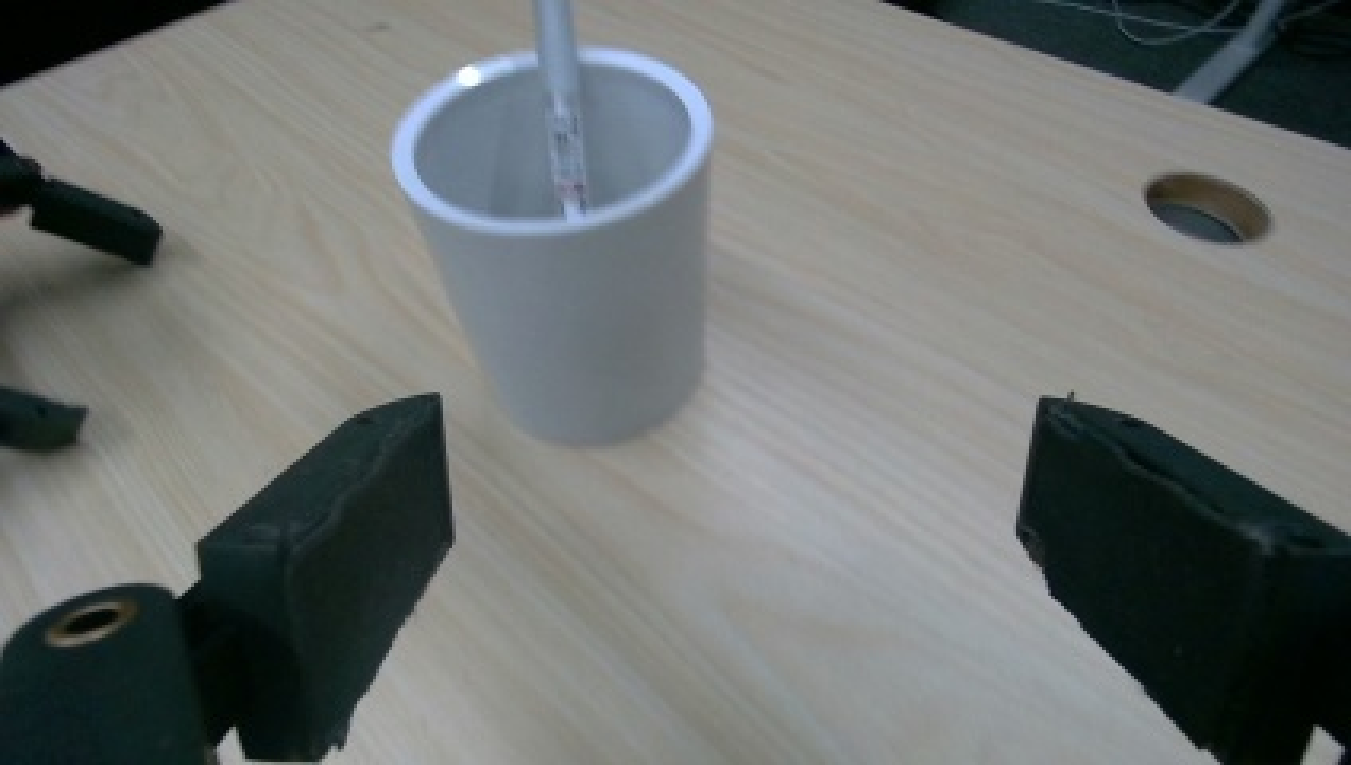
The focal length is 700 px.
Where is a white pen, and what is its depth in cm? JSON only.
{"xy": [556, 43], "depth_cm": 19.4}
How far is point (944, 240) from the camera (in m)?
0.296
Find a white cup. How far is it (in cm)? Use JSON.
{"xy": [575, 294], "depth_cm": 17.9}
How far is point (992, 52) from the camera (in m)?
0.390
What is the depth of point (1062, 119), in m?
0.348
